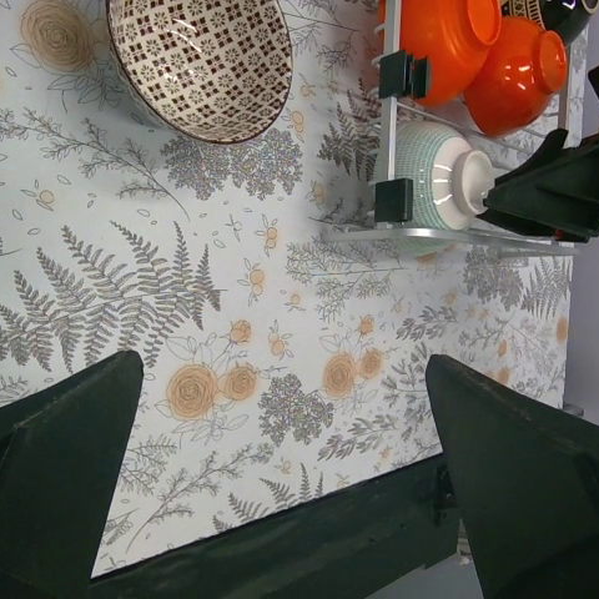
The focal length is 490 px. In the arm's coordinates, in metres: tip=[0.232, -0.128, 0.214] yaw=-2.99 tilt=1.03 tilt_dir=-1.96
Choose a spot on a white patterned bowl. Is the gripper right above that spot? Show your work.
White patterned bowl: pixel (204, 63)
Where the gripper would land: (78, 321)
Offset right in the image ≈ 0.076 m
Offset up in the image ≈ 0.169 m
Image right, in the arm's axes = (cos(yaw), sin(yaw)) = (cos(-2.99), sin(-2.99)) = (-0.989, -0.151)
Image up, in the arm's axes = (-sin(yaw), cos(yaw)) = (0.151, -0.989)
Move = offset right × image right + offset up × image up = 0.076 × (-0.989, -0.151) + 0.169 × (0.151, -0.989) = (-0.050, -0.179) m
Goal = tip + move = (0.232, -0.128) + (-0.050, -0.179) = (0.182, -0.307) m
Distance to move = √((-0.050)² + (-0.179)²) = 0.186 m
Lined up (within 0.02 m)? 0.186 ≥ 0.02, so no
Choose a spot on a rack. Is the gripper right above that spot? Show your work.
Rack: pixel (512, 246)
Where the gripper would land: (78, 321)
Offset right in the image ≈ 0.339 m
Offset up in the image ≈ 0.056 m
Image right, in the arm's axes = (cos(yaw), sin(yaw)) = (cos(-2.99), sin(-2.99)) = (-0.989, -0.151)
Image up, in the arm's axes = (-sin(yaw), cos(yaw)) = (0.151, -0.989)
Move = offset right × image right + offset up × image up = 0.339 × (-0.989, -0.151) + 0.056 × (0.151, -0.989) = (-0.327, -0.107) m
Goal = tip + move = (0.232, -0.128) + (-0.327, -0.107) = (-0.095, -0.235) m
Distance to move = √((-0.327)² + (-0.107)²) = 0.344 m
Lined up (within 0.02 m)? 0.344 ≥ 0.02, so no
